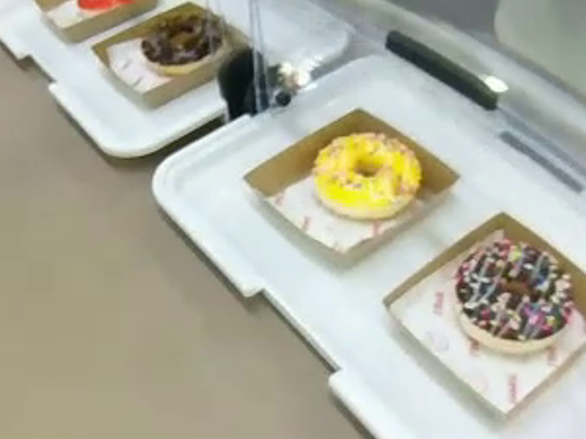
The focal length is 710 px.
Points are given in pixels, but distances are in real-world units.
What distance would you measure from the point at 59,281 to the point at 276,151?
0.236 meters

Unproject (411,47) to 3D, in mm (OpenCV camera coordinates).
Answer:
(78, -112, 451)

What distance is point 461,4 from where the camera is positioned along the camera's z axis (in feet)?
8.258

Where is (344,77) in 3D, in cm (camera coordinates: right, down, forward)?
(5.6, -15.0, 73.6)

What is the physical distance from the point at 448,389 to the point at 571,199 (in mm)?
233

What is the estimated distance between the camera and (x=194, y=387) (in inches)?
20.44

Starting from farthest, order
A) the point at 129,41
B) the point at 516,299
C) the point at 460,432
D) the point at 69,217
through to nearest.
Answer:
the point at 129,41
the point at 69,217
the point at 516,299
the point at 460,432

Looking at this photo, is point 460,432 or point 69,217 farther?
point 69,217

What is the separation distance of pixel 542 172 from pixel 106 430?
448 millimetres

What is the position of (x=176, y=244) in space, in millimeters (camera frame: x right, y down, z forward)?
(-102, 22, 619)

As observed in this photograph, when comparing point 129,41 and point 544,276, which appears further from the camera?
point 129,41

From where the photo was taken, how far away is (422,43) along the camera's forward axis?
44.9cm

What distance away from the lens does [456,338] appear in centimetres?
52.5

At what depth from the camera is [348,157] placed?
2.062ft

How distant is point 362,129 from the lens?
0.678 meters

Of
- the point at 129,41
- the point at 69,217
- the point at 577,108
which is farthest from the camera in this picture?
the point at 129,41

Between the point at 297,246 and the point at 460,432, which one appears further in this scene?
the point at 297,246

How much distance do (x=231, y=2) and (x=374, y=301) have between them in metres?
0.295

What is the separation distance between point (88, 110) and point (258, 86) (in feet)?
0.651

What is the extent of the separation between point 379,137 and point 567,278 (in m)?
0.212

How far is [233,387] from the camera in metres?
0.517

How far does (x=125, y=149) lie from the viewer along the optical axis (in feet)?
2.210

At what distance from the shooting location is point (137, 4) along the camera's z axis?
0.869 m
